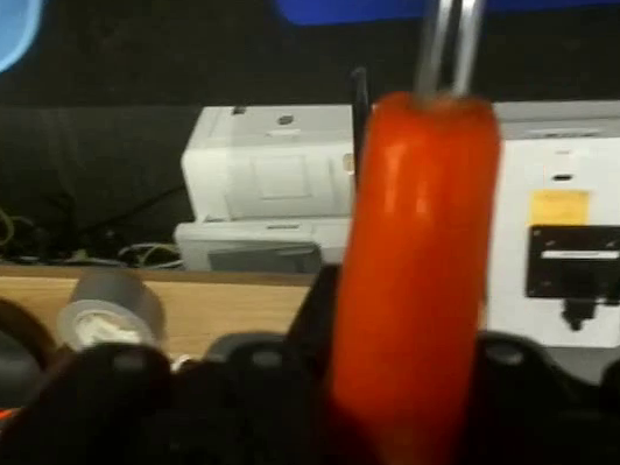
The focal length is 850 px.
<question>How far is the spot at (161, 418) from where the picture was taken?</question>
<answer>Roughly 0.115m from the viewpoint.</answer>
<question>How far is the spot at (427, 455) from where the picture was taken?</question>
<answer>Roughly 0.121m from the viewpoint.</answer>
<question>How far is the spot at (295, 303) from where the picture was taken?</question>
<answer>Roughly 0.929m from the viewpoint.</answer>
<question>How far is the spot at (541, 332) from where the picture was taken?</question>
<answer>Roughly 1.342m from the viewpoint.</answer>
<question>How far is the spot at (50, 210) from where the picture was taken?</question>
<answer>Roughly 1.757m from the viewpoint.</answer>
<question>How far is the spot at (295, 56) from where the picture was taken?</question>
<answer>Roughly 0.452m from the viewpoint.</answer>
<question>Tell me the distance from the viewpoint to the spot at (301, 93).</question>
<answer>The depth is 0.465m.</answer>
<question>From the spot at (427, 455), how far is the spot at (161, 418)?</question>
<answer>approx 0.038m</answer>
